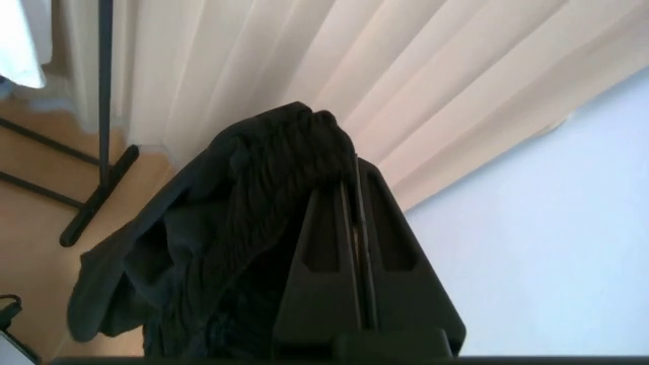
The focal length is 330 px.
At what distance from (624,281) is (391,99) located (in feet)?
1.975

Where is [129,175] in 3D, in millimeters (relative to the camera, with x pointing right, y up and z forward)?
(-689, 22, 1178)

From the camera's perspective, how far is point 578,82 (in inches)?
29.13

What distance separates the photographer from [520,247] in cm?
77.1

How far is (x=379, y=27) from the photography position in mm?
725

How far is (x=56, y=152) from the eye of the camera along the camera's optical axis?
109.1cm

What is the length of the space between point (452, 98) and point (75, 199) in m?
1.175

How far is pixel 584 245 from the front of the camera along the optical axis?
650 mm

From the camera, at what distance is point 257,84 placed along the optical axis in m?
0.949

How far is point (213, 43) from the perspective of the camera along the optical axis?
0.843 meters

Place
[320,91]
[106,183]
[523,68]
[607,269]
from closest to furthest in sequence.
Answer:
[607,269], [523,68], [320,91], [106,183]

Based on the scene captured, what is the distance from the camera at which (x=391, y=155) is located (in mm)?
1038

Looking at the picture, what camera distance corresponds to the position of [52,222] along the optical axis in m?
0.990

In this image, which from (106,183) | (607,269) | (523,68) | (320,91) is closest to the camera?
(607,269)

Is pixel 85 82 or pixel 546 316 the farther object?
pixel 85 82

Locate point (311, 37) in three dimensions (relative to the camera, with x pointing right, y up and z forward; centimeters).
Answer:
(-2.2, 33.2, 75.5)

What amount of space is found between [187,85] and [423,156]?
0.759 meters

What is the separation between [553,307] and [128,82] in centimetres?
121.8

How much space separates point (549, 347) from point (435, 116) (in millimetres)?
575

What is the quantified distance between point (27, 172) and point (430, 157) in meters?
1.257

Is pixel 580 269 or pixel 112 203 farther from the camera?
pixel 112 203

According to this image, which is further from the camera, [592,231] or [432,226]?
[432,226]

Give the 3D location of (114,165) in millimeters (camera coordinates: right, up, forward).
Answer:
(-727, 57, 1150)
